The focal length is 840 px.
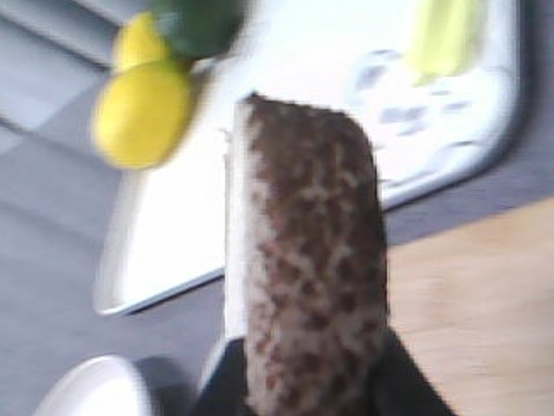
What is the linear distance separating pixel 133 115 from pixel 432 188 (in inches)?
11.59

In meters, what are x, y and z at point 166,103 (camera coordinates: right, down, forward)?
(-0.082, -0.077, 0.618)

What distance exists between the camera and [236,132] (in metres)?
0.110

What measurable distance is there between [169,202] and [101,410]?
15.1 centimetres

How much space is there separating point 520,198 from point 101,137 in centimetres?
37.2

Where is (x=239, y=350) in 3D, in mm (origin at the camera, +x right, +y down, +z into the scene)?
(-5, 18, 109)

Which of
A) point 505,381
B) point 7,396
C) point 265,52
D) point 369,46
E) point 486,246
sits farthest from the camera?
point 7,396

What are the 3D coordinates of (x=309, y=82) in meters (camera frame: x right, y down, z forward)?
(0.020, -0.078, 0.520)

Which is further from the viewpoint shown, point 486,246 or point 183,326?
point 183,326

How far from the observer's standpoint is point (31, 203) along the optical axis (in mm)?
878

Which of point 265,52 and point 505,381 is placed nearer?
point 505,381

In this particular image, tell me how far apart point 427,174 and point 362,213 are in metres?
0.292

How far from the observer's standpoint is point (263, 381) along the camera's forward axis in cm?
9.3

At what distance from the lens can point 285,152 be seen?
0.331 feet

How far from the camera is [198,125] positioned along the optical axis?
62.5 centimetres

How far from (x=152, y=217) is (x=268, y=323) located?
532 millimetres

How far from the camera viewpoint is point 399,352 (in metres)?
0.105

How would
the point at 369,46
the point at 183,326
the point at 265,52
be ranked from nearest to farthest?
the point at 369,46, the point at 183,326, the point at 265,52

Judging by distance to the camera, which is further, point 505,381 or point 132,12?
point 132,12

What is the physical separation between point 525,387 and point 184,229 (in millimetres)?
322

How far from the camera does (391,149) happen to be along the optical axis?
0.420m

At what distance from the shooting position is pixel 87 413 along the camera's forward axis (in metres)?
0.547

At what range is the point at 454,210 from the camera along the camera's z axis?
0.370 meters
